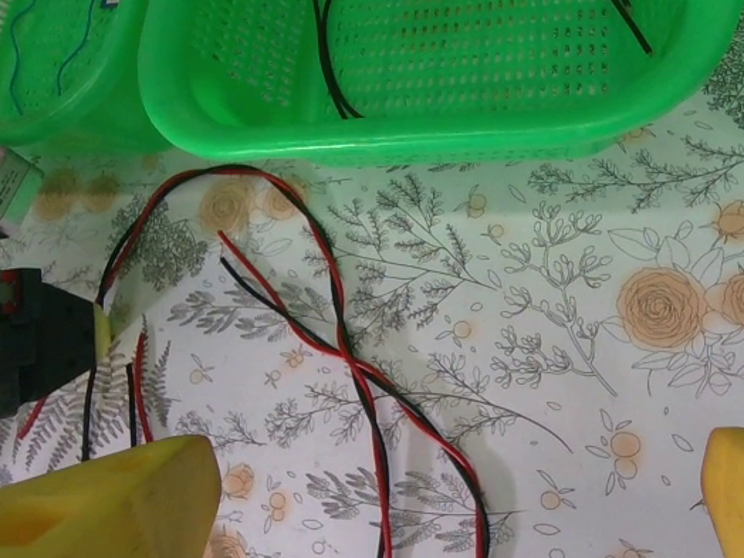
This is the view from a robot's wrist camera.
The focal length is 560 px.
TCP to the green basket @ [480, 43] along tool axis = 10.9 inches
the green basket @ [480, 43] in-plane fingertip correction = right 0.6 inches and up 1.7 inches
